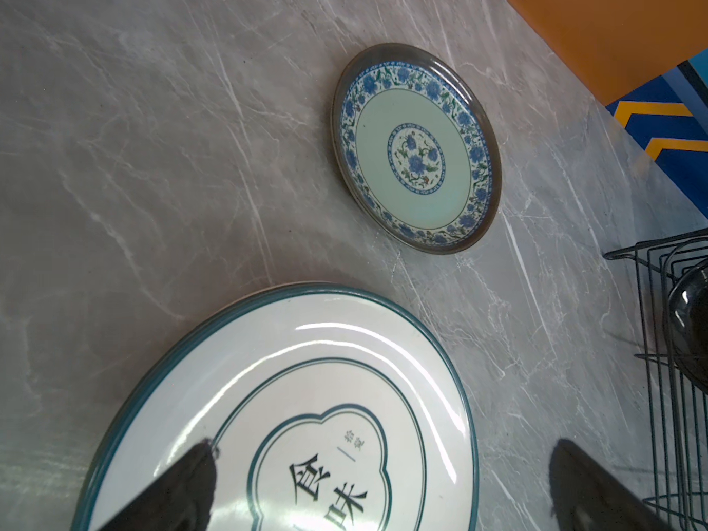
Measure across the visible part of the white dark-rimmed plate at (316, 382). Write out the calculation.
Real span ≈ 17.2 cm
Opposite edges: (109, 430), (473, 430)
Span in the image = 473 - 109 = 364 px
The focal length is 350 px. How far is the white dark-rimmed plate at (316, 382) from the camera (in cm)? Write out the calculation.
Distance = focal length * real span / span in the image = 350 * 17.2 / 364 = 16.5 cm
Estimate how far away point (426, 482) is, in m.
0.19
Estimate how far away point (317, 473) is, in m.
0.17
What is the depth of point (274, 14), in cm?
23.2
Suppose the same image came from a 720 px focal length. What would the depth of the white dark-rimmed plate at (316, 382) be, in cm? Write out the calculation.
Distance = focal length * real span / span in the image = 720 * 17.2 / 364 = 34.0 cm
